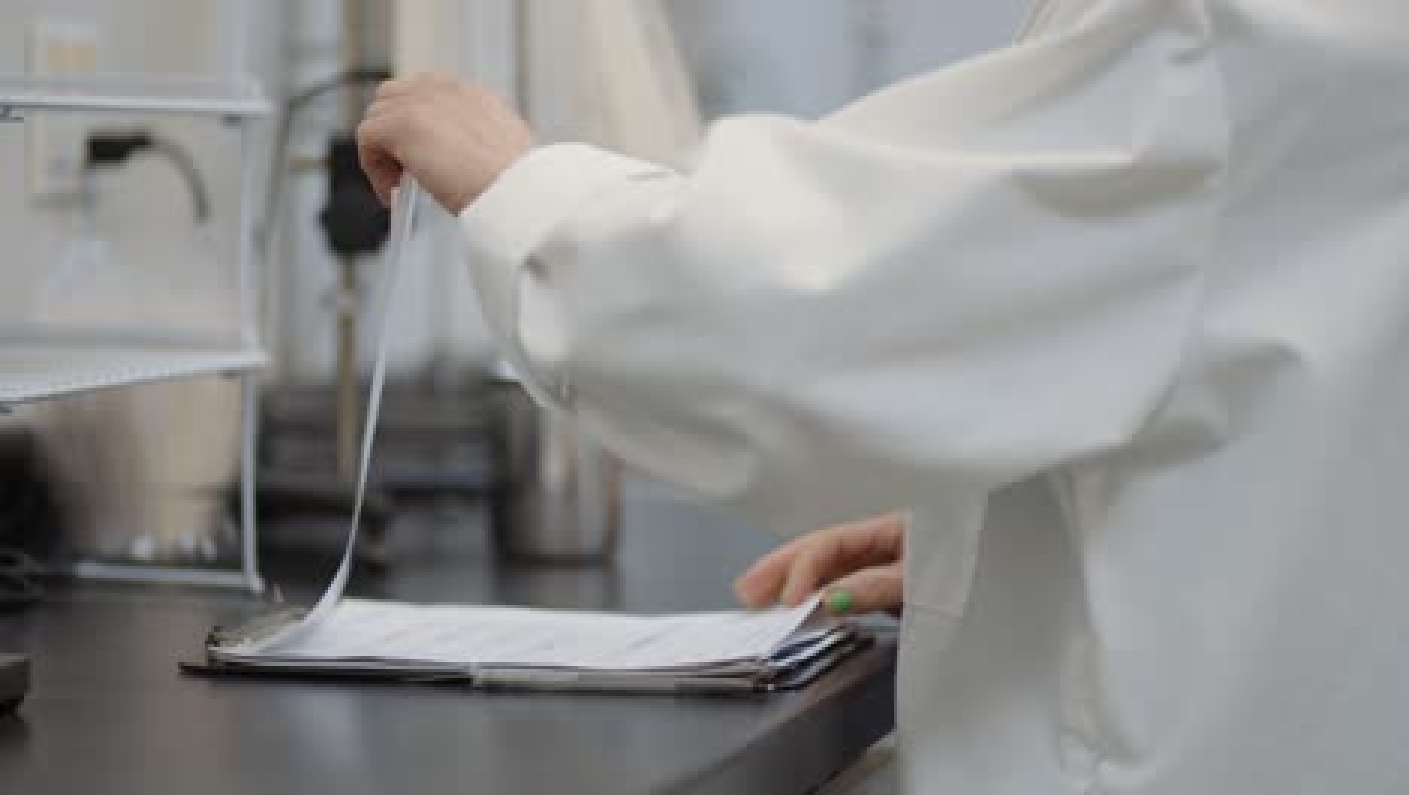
| true distance the stainless steel equipment located at <552, 489> to the stack of paper located at <519, 627> | 1.3 ft |
| distance the spot at <871, 362> to the electrical outlet on wall located at <58, 127> | 2.8 ft |
| which farther the stack of paper located at <519, 627> vs the stainless steel equipment located at <552, 489> | the stainless steel equipment |
| direct distance the spot at <158, 230>–the spot at <766, 143> | 2.7 ft |
| depth at the electrical outlet on wall located at <58, 127> | 6.5 ft |
